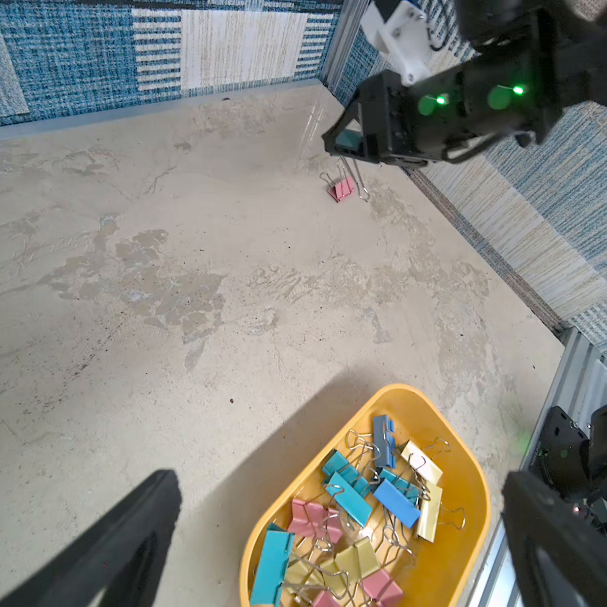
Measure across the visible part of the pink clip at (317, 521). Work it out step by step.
Real size ~ 4.9 cm
Endpoints: (292, 515), (341, 527)
Size in the image = sqrt((341 - 292)**2 + (527 - 515)**2) = 50 px
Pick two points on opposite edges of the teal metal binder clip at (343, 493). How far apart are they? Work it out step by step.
Real size ~ 5.4 cm
Endpoints: (329, 479), (369, 519)
Size in the image = sqrt((369 - 329)**2 + (519 - 479)**2) = 57 px
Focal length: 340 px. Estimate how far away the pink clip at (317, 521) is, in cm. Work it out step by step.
Distance = focal length * real size / size in the image = 340 * 4.9 / 50 = 33.3 cm
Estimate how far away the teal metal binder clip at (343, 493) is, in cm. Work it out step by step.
Distance = focal length * real size / size in the image = 340 * 5.4 / 57 = 32.2 cm
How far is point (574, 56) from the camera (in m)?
0.214
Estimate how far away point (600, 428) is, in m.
0.417
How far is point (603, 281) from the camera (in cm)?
59.8
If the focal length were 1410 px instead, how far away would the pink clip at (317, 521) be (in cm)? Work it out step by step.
Distance = focal length * real size / size in the image = 1410 * 4.9 / 50 = 138.2 cm
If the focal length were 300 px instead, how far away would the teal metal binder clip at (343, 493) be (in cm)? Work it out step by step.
Distance = focal length * real size / size in the image = 300 * 5.4 / 57 = 28.4 cm
